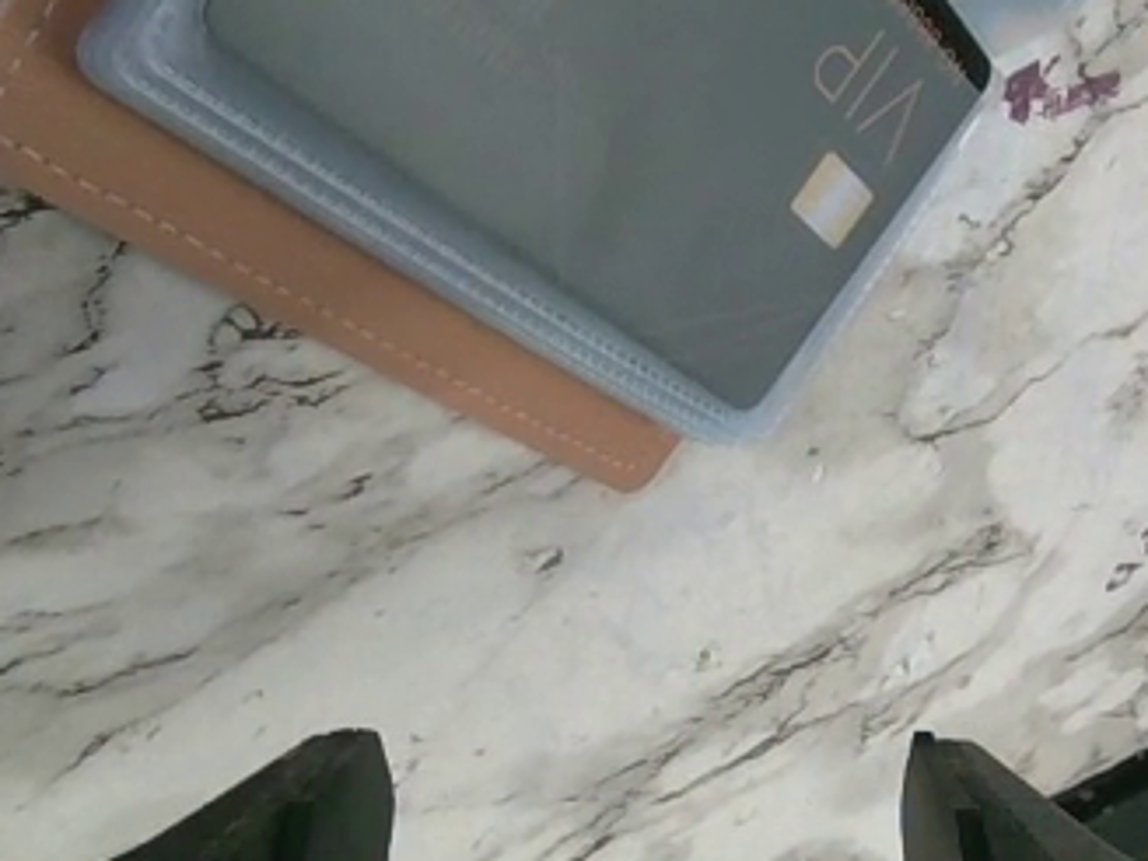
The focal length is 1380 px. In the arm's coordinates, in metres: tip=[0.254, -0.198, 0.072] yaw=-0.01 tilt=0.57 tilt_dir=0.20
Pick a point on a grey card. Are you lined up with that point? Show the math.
Grey card: pixel (540, 26)
Spot straight below the gripper: (422, 481)
Offset right in the picture ≈ 0.014 m
Offset up in the picture ≈ 0.064 m
Picture right, in the arm's axes = (cos(yaw), sin(yaw)) = (cos(-0.01), sin(-0.01)) = (1.000, -0.010)
Picture up, in the arm's axes = (-sin(yaw), cos(yaw)) = (0.010, 1.000)
Move = offset right × picture right + offset up × picture up = 0.014 × (1.000, -0.010) + 0.064 × (0.010, 1.000) = (0.015, 0.064) m
New position = tip + move = (0.254, -0.198) + (0.015, 0.064) = (0.269, -0.134) m
Distance to move = √(0.015² + 0.064²) = 0.066 m
Lined up (within 0.02 m)? 0.066 ≥ 0.02, so no
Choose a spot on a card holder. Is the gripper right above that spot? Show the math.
Card holder: pixel (29, 113)
Spot straight below the gripper: (422, 481)
Offset right in the picture ≈ -0.033 m
Offset up in the picture ≈ 0.063 m
Picture right, in the arm's axes = (cos(yaw), sin(yaw)) = (cos(-0.01), sin(-0.01)) = (1.000, -0.010)
Picture up, in the arm's axes = (-sin(yaw), cos(yaw)) = (0.010, 1.000)
Move = offset right × picture right + offset up × picture up = -0.033 × (1.000, -0.010) + 0.063 × (0.010, 1.000) = (-0.032, 0.063) m
New position = tip + move = (0.254, -0.198) + (-0.032, 0.063) = (0.222, -0.135) m
Distance to move = √((-0.032)² + 0.063²) = 0.071 m
Lined up (within 0.02 m)? 0.071 ≥ 0.02, so no
